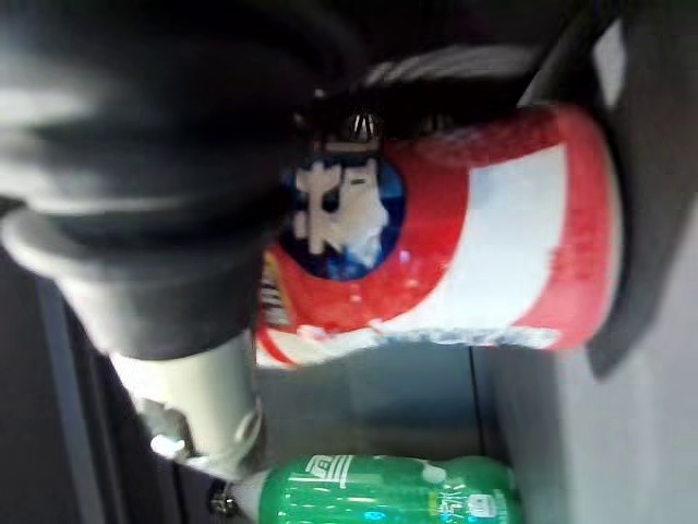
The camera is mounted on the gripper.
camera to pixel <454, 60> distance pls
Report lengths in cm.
7.7 cm

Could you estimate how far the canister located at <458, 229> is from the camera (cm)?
7.9 cm

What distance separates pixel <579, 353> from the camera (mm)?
108 mm

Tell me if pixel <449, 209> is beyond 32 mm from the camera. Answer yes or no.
yes

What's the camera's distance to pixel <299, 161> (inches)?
2.5 in

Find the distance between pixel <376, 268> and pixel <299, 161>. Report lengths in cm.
3.8 cm

